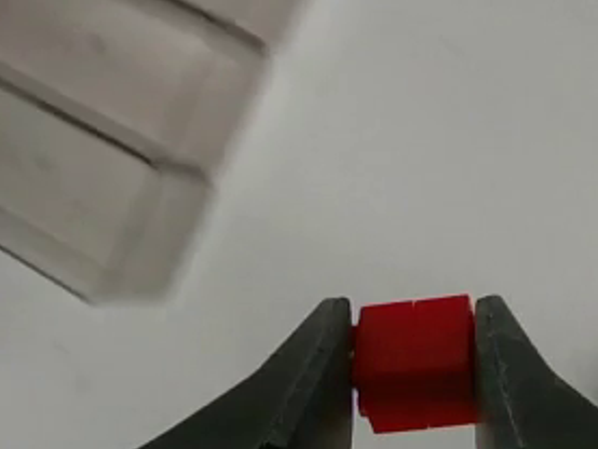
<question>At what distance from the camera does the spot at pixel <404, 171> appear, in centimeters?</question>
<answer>Looks like 45.1cm.</answer>
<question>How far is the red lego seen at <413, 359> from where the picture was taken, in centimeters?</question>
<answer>It's 13.1cm away.</answer>
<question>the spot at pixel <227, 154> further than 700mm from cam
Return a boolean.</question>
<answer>False</answer>
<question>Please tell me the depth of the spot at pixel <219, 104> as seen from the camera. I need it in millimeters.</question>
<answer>Maybe 496mm.</answer>
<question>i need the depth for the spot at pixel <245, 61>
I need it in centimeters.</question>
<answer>49.3cm from the camera.</answer>
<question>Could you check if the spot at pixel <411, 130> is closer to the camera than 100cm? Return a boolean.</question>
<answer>True</answer>
